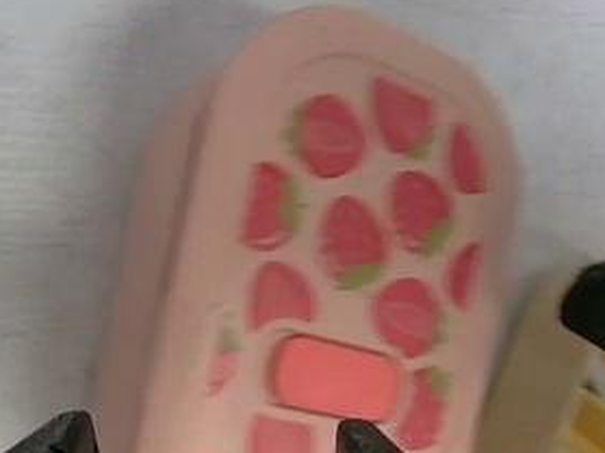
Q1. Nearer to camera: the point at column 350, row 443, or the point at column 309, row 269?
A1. point at column 350, row 443

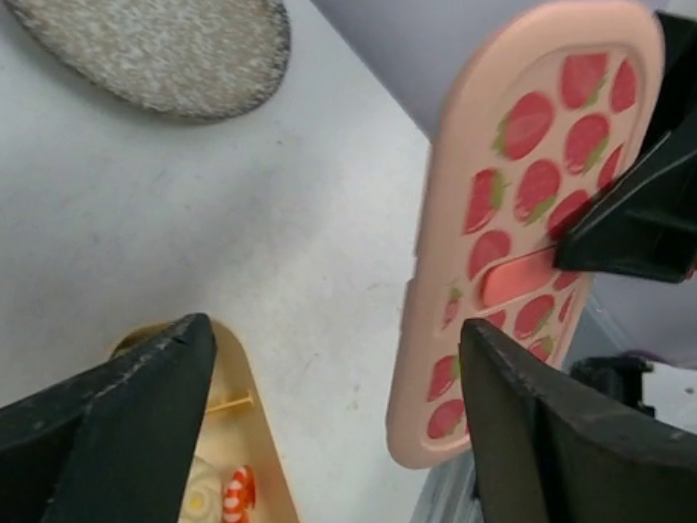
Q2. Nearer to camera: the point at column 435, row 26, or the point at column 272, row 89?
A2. point at column 272, row 89

